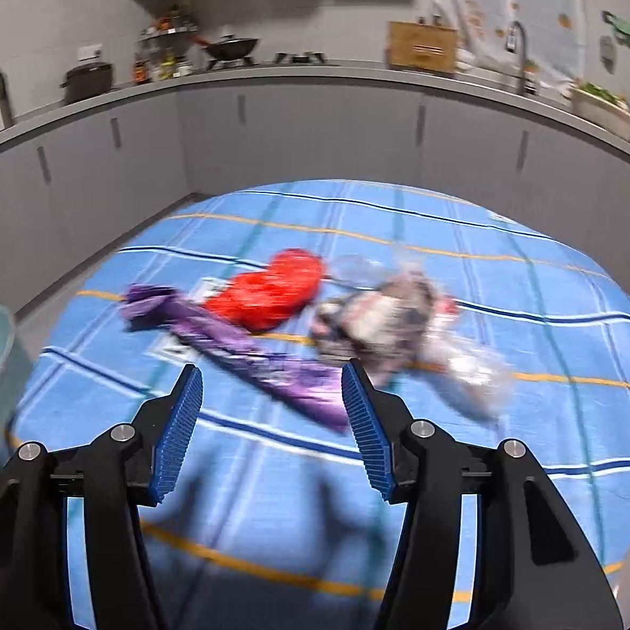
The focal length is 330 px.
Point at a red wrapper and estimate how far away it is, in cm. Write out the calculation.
Location: (273, 291)
Edges: (224, 319), (325, 265)
Apparent span = √((325 − 224)² + (319 − 265)²) = 115 px
True span ≈ 9.0 cm
Distance from the camera = focal length × true span ÷ apparent span = 330 × 9.0 ÷ 115 = 25.8 cm
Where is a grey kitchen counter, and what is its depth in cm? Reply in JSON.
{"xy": [300, 75], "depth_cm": 119.5}
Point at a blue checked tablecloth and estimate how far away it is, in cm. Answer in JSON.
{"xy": [531, 421], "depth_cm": 15.9}
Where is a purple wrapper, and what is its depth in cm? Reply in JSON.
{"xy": [241, 352], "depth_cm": 20.8}
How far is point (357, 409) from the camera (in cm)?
9.7
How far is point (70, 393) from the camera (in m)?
0.194
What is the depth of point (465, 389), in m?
0.173
